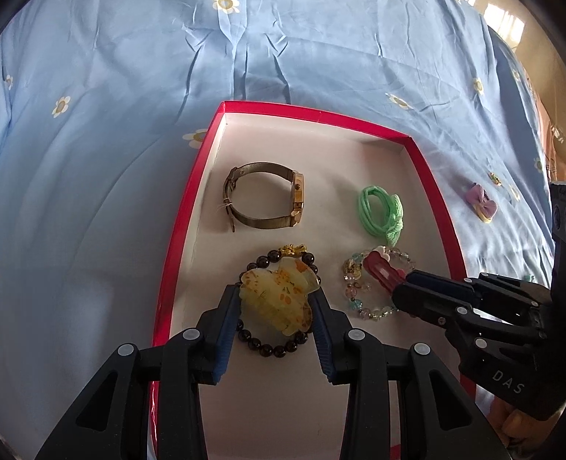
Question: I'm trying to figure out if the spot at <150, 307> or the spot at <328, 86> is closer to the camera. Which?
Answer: spot at <150, 307>

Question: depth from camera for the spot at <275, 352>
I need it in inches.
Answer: 4.5

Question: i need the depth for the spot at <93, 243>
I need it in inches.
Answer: 4.6

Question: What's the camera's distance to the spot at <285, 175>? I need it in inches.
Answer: 6.8

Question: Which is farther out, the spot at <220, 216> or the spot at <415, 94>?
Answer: spot at <415, 94>

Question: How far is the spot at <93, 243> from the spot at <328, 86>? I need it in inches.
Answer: 12.8

